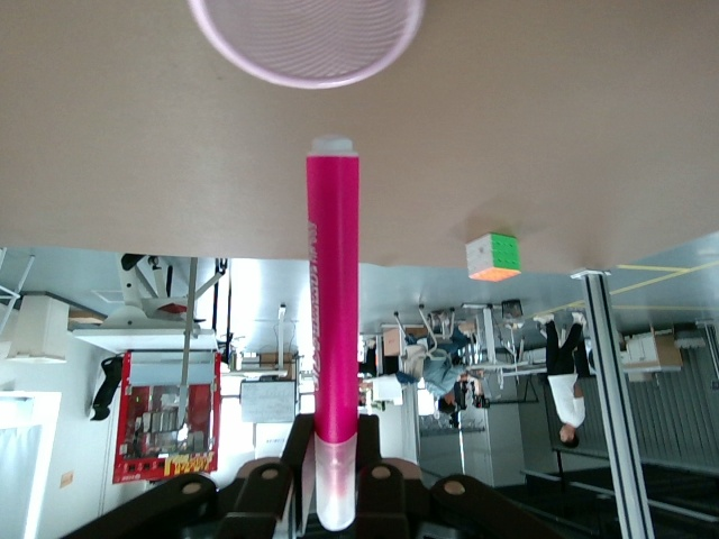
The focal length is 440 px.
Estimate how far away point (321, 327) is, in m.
0.128
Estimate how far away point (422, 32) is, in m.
0.295
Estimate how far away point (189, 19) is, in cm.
27.4
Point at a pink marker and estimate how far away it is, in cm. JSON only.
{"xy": [333, 162], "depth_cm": 11.0}
